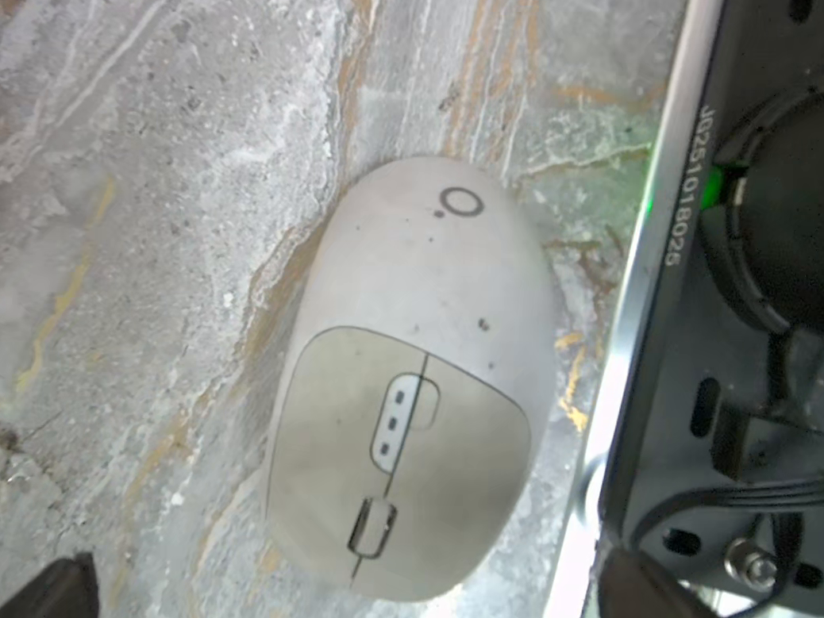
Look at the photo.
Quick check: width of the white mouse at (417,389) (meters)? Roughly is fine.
0.06 m
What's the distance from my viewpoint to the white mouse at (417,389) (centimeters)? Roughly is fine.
11 cm
